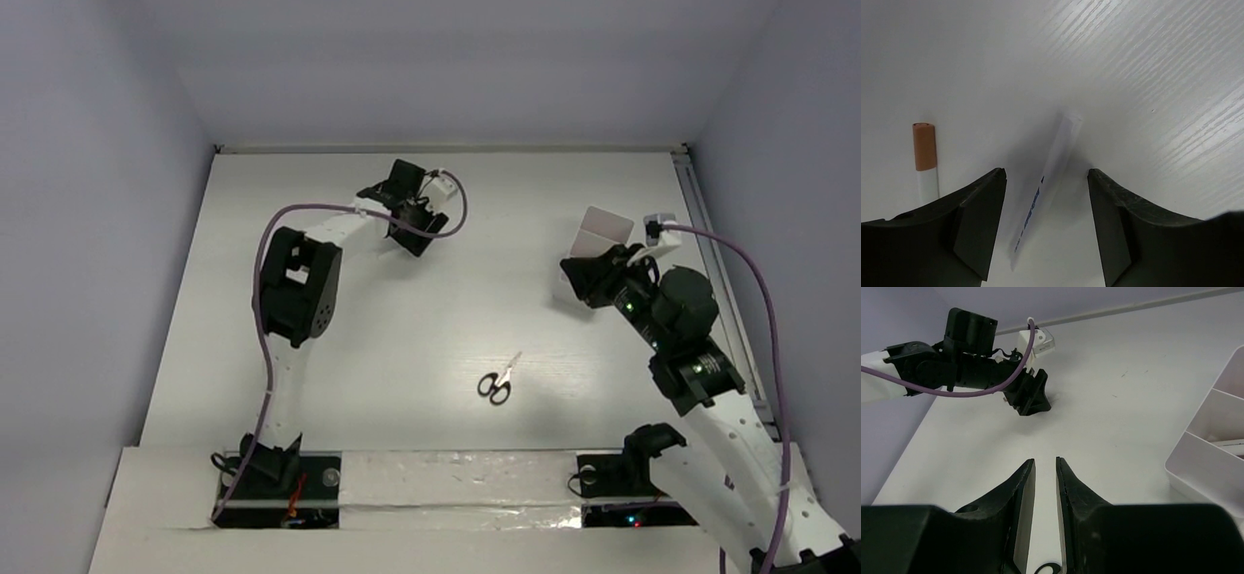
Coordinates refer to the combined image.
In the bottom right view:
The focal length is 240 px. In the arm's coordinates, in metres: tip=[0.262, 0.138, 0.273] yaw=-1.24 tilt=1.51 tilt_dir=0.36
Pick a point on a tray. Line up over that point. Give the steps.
Tray: at (1214, 424)
Spot straight below the gripper: (1134, 538)
Gap right in the picture ≈ 0.137 m
Gap up in the picture ≈ 0.113 m
Picture right, in the arm's axes = (cos(yaw), sin(yaw)) = (cos(-1.24), sin(-1.24)) = (0.325, -0.946)
Picture up, in the arm's axes = (-sin(yaw), cos(yaw)) = (0.946, 0.325)
Move = gap right × picture right + gap up × picture up = 0.137 × (0.325, -0.946) + 0.113 × (0.946, 0.325) = (0.151, -0.093) m
Target = tip + move = (0.262, 0.138) + (0.151, -0.093) = (0.413, 0.045) m
Distance to move = √(0.151² + (-0.093)²) = 0.177 m
Lined up before the move (within 0.02 m)? 0.177 ≥ 0.02, so no
